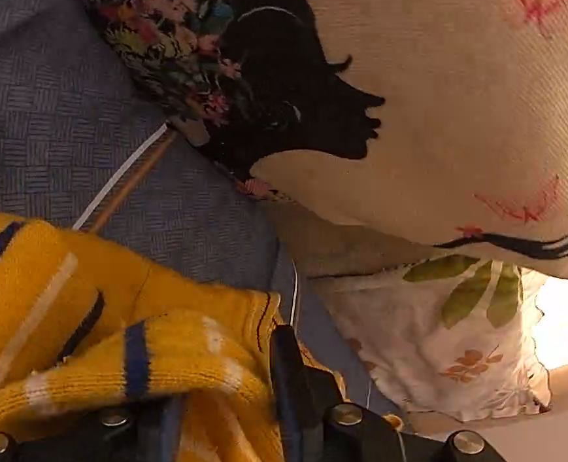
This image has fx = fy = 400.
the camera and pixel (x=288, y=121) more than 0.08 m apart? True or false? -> True.
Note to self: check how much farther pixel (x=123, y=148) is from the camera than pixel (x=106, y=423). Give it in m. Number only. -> 0.095
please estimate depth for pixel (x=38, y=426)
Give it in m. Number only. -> 0.075
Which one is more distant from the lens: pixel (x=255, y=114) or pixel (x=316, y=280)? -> pixel (x=316, y=280)
